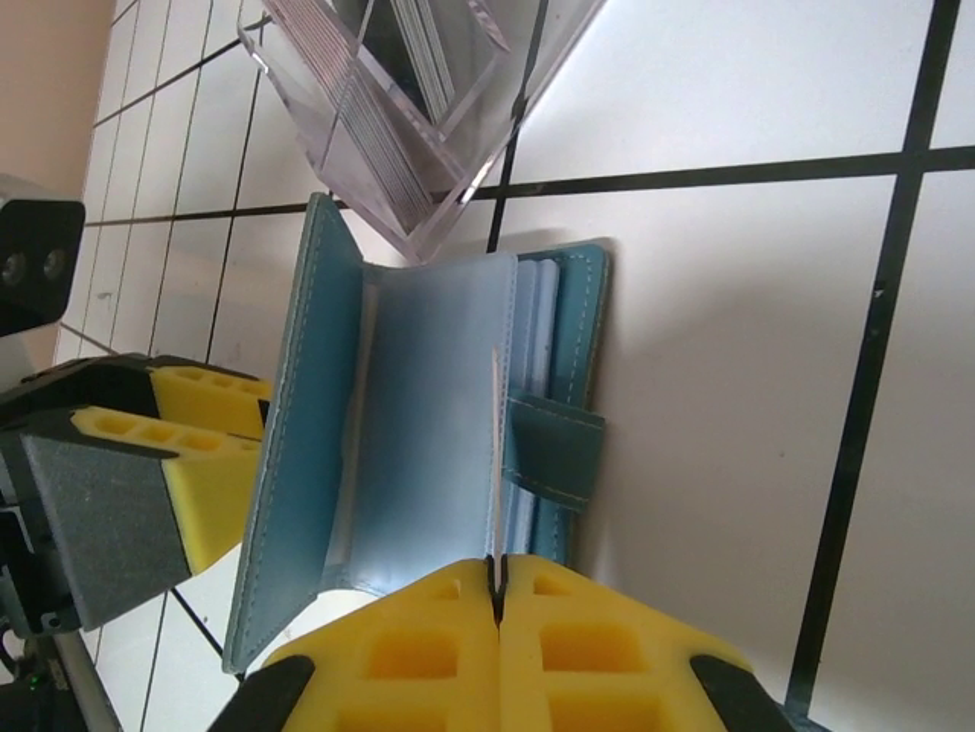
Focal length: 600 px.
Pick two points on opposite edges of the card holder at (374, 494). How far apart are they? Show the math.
Actual size ≈ 7.2 cm
Edges: (265, 431), (590, 490)
Size in the image = √((590 − 265)² + (490 − 431)²) = 330 px
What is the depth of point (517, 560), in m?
0.088
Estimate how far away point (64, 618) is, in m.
0.172
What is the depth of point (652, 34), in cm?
14.3
